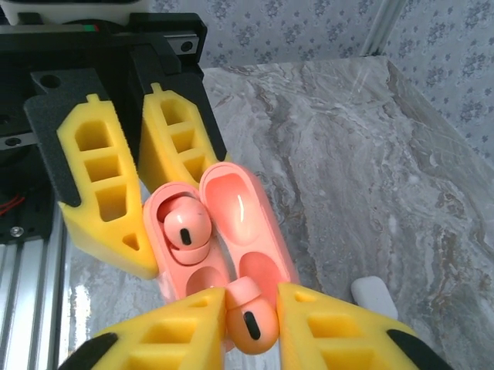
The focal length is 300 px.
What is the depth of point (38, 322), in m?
0.330
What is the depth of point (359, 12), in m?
0.719
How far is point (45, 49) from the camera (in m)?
0.102
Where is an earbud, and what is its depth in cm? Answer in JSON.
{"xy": [187, 227], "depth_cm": 9.3}
